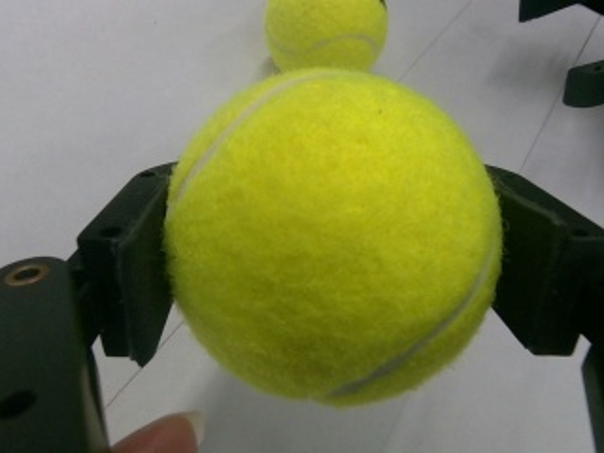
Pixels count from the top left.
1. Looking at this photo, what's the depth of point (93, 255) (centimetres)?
7.5
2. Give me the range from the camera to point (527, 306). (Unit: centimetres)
8.7
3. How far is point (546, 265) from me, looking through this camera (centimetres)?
8.1
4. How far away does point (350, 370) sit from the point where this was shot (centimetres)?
7.6
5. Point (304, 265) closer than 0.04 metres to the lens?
No.
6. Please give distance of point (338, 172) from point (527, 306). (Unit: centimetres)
5.1
